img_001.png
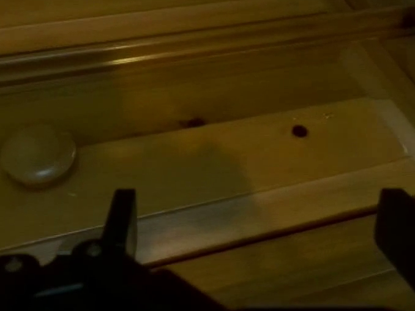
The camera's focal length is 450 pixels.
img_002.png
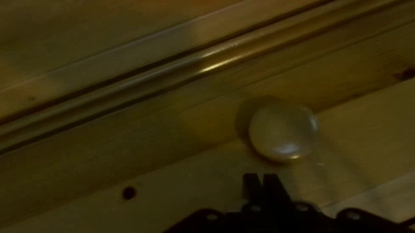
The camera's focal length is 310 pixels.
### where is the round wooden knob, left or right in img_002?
right

